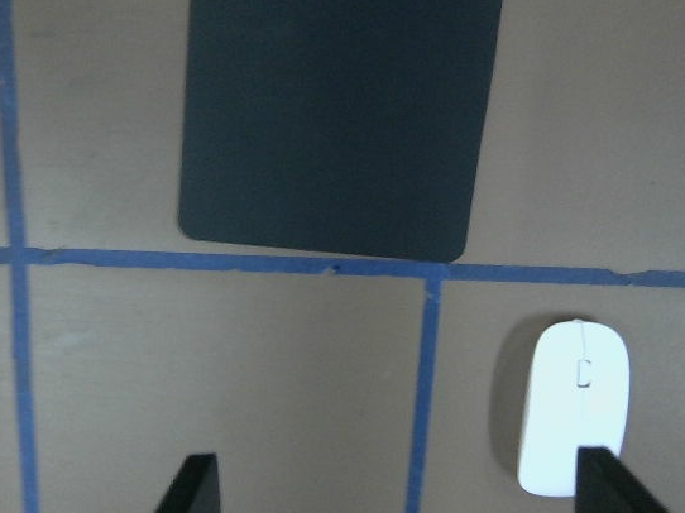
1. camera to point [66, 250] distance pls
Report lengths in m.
Maybe 0.334 m.
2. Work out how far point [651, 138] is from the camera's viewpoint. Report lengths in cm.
Estimated at 32.4 cm.
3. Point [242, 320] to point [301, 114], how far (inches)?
Best guess: 4.8 in.
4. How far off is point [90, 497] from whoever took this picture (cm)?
Close to 36.7 cm.
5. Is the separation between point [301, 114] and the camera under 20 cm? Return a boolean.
False
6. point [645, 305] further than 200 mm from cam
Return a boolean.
True
